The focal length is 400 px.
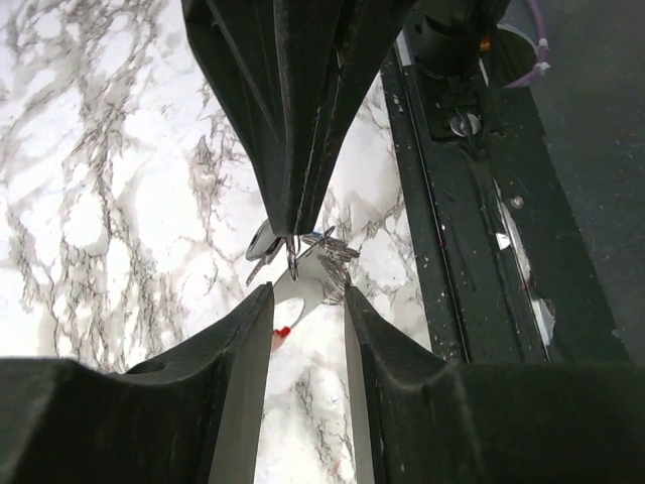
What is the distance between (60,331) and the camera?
37.0cm

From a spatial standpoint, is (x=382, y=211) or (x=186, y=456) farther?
(x=382, y=211)

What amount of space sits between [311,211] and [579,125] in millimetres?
394

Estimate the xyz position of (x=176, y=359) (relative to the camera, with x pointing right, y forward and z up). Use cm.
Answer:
(-3.0, 8.0, -2.3)

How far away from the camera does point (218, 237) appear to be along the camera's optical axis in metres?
0.392

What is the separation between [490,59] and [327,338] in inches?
14.31

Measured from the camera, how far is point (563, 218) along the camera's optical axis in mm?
365

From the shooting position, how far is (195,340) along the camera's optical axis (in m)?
0.094

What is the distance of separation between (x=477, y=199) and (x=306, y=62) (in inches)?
12.79

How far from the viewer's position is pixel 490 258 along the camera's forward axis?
0.361 meters

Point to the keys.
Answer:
(264, 243)

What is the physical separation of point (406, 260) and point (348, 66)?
11.00 inches

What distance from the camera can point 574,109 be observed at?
409 mm

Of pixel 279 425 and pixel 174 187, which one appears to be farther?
pixel 174 187

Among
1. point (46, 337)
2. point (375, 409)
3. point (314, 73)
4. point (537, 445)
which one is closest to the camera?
point (537, 445)

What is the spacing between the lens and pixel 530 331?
333 millimetres

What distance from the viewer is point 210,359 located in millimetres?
80

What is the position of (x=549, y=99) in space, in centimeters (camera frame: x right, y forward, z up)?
(23.9, 41.6, 15.7)
